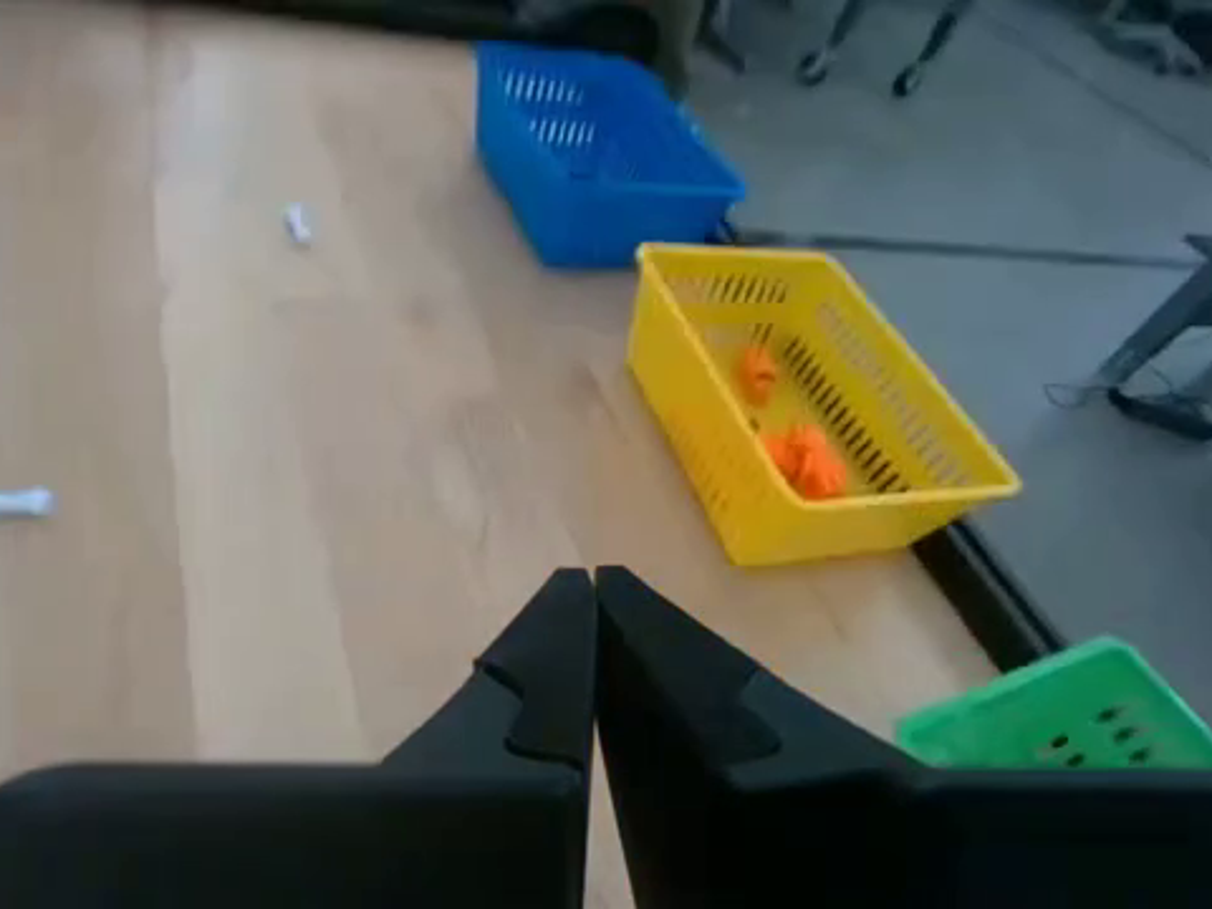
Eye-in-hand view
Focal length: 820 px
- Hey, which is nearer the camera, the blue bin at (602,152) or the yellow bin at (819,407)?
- The yellow bin sits closer.
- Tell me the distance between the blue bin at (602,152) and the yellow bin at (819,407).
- 0.242 m or so.
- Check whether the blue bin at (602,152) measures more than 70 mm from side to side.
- yes
